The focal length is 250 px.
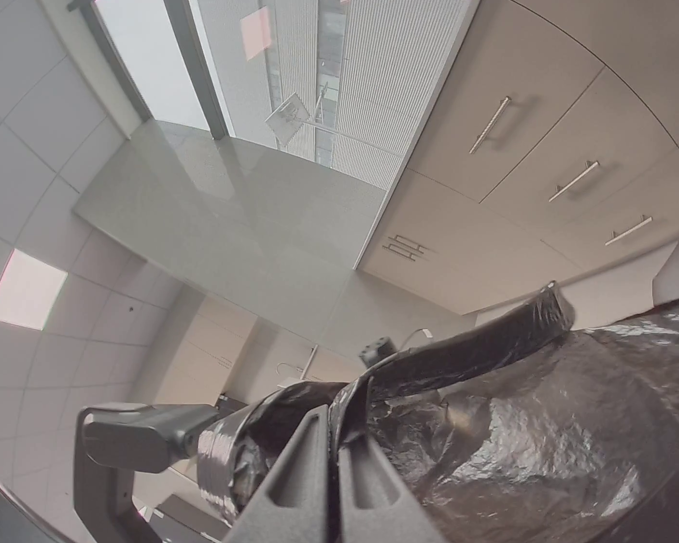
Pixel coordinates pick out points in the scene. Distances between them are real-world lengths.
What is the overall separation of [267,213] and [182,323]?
2228 millimetres

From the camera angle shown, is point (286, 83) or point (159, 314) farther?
point (159, 314)

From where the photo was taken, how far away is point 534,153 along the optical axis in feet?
1.365

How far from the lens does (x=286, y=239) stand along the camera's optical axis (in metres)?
1.327

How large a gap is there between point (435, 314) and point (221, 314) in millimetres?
2300

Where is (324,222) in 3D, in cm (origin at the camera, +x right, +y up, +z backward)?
(-8.4, 27.2, -138.8)

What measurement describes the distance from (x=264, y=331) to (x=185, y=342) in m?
0.934

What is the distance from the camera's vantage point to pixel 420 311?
51.56 inches

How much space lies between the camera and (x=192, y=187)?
136.5 cm

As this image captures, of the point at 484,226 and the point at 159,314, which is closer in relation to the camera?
the point at 484,226

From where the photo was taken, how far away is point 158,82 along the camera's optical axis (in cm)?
121.8

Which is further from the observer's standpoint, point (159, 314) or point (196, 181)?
point (159, 314)

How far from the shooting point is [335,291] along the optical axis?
127.5 centimetres

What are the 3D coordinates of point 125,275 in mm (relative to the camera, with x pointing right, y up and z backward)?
(-2044, -24, -1925)

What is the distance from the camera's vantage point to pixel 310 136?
53.43 inches

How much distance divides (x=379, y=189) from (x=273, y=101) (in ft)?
2.663

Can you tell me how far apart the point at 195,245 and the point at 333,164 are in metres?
0.948

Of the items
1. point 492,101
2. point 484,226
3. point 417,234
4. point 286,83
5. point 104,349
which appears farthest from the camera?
point 104,349

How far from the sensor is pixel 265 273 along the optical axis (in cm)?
125.5

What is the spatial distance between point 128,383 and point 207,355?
119.0cm

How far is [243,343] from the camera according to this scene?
2.571m

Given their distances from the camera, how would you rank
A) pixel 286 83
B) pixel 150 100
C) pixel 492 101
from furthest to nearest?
pixel 150 100
pixel 286 83
pixel 492 101

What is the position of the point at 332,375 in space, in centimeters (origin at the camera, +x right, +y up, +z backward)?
(-6.5, -105.5, -243.1)
